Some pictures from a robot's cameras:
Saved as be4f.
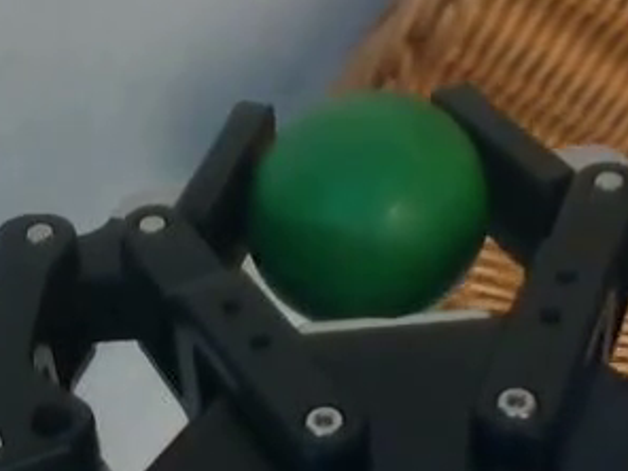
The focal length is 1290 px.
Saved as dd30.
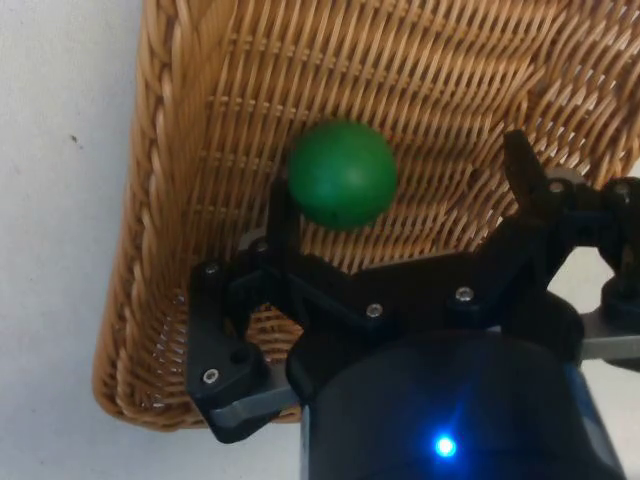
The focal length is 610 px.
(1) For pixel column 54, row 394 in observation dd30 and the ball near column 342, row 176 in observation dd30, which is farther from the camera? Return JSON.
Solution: {"value": "pixel column 54, row 394 in observation dd30"}
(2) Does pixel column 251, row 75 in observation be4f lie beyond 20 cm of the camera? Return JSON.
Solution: {"value": true}
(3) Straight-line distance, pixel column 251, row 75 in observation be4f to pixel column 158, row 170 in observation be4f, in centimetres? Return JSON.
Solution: {"value_cm": 4.3}
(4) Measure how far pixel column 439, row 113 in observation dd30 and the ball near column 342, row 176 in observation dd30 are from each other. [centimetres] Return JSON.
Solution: {"value_cm": 6.8}
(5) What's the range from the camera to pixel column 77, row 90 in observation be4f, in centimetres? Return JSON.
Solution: {"value_cm": 37.2}
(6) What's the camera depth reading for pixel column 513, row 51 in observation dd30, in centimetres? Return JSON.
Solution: {"value_cm": 25.6}
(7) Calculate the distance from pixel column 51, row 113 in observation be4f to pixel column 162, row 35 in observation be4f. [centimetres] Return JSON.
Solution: {"value_cm": 4.1}
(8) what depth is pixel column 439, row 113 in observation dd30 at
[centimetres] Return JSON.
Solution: {"value_cm": 26.6}
